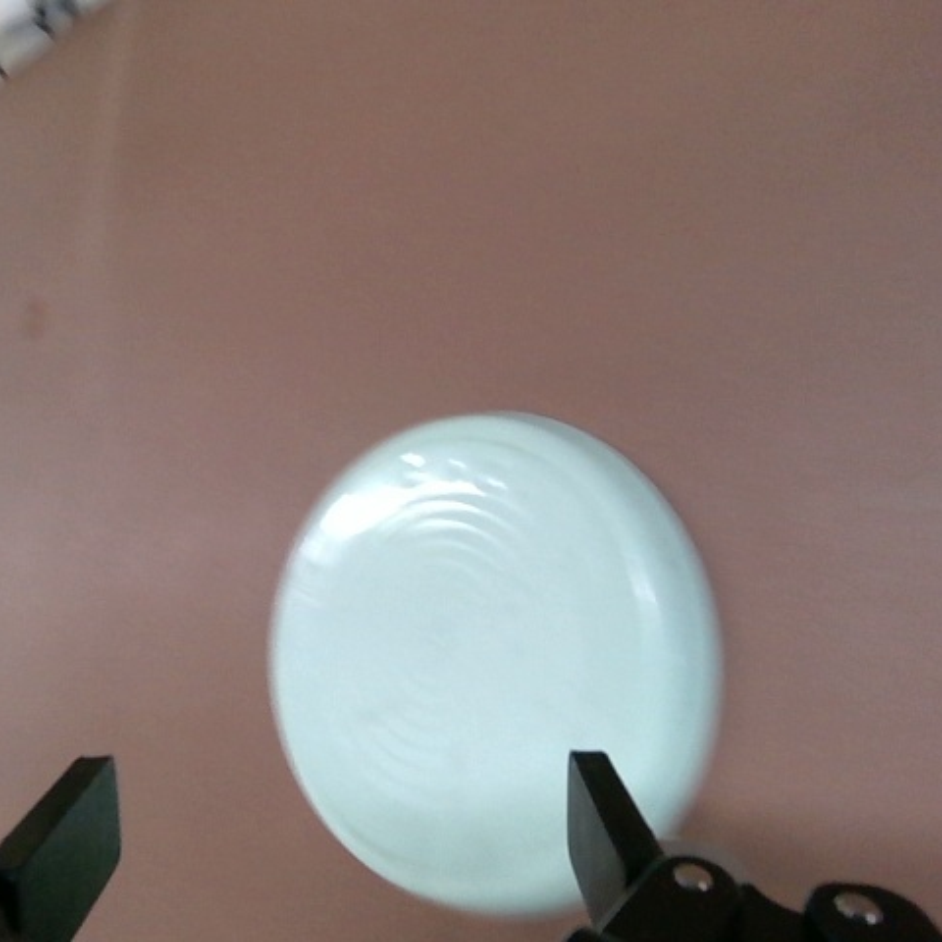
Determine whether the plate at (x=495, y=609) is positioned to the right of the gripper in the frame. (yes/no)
yes

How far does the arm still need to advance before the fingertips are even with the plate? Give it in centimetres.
10.6 cm

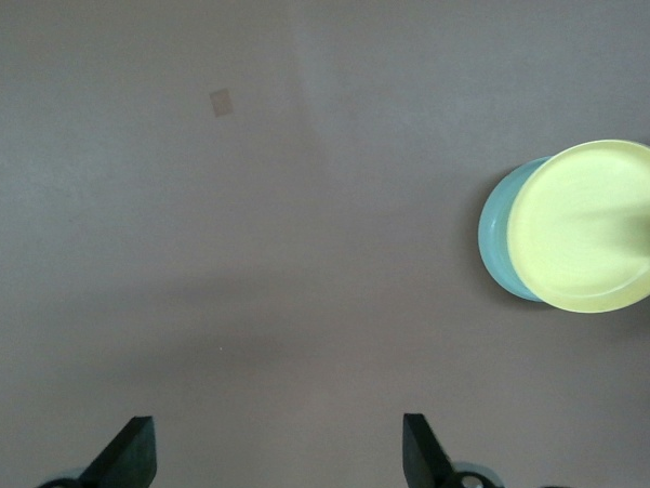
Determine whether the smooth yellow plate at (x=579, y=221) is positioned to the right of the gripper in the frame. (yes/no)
yes

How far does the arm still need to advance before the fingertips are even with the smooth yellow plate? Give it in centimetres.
30.3 cm

